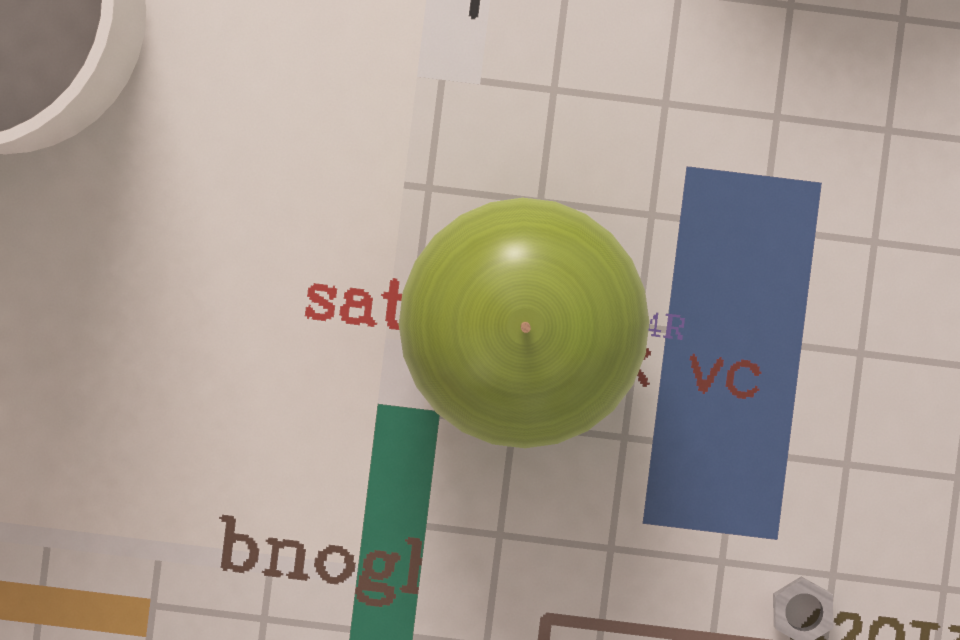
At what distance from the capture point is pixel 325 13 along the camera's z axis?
108.0cm

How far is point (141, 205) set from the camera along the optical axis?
108.1cm

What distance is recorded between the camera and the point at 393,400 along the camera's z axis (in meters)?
1.083

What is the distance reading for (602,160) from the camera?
108.1cm

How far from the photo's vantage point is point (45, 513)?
108.4 centimetres

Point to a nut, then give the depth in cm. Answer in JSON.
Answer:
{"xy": [790, 593], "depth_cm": 107.6}

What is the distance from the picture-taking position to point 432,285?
103.0 cm

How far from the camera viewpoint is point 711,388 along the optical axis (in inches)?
42.64

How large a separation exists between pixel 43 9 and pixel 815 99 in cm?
21.7

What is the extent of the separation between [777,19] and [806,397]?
0.106 meters

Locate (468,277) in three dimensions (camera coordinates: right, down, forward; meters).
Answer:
(-0.003, -0.011, 1.024)

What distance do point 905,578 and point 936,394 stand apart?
5.2 centimetres

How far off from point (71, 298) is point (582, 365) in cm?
15.4

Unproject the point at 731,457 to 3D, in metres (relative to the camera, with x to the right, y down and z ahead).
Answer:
(0.070, 0.039, 1.084)

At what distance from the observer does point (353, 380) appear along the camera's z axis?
42.63 inches
